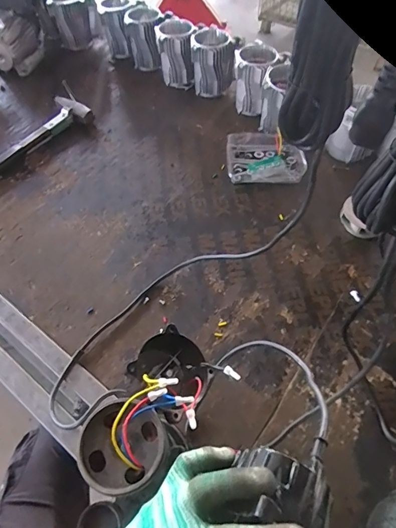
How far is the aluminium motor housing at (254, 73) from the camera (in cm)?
95.2
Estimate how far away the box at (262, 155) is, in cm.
89.3
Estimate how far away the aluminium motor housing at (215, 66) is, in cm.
99.8
